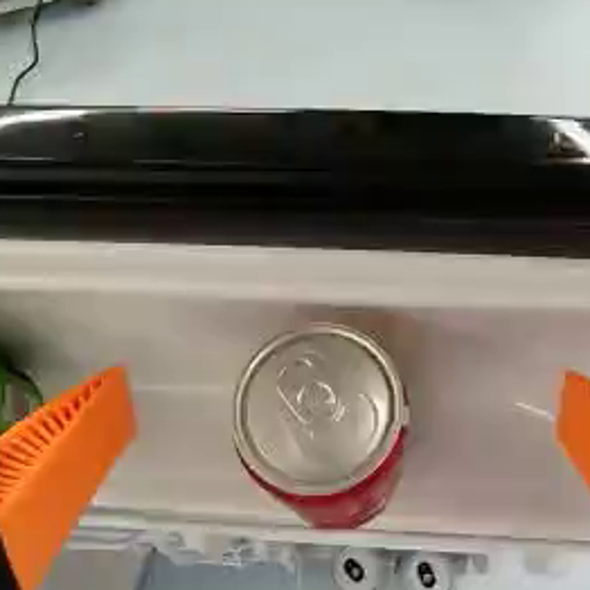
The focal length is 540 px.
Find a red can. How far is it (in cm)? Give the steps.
Position in the image: (318, 397)
Endpoints: (235, 426), (406, 426)
Size in the image = 406 - 235 = 171 px
Actual size ~ 5.2 cm
Depth = focal length * actual size / size in the image = 540 * 5.2 / 171 = 16.4 cm
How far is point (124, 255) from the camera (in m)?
0.142
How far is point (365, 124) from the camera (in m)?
0.124
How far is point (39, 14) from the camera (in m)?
1.475
